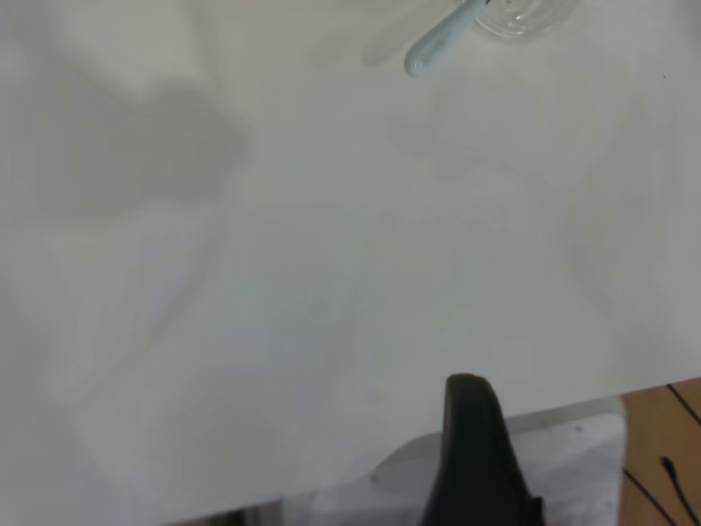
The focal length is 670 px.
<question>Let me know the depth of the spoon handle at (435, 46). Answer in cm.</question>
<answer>The depth is 36.8cm.</answer>
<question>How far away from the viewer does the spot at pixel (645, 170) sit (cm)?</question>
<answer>It's 45.2cm away.</answer>
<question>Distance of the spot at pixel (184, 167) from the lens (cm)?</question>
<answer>It's roughly 34.0cm from the lens.</answer>
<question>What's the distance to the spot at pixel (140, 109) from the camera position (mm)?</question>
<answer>The depth is 323mm.</answer>
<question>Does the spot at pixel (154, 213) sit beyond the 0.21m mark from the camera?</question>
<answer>yes</answer>
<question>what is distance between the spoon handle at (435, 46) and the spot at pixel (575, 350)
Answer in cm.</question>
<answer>About 24.0cm, straight-line.</answer>
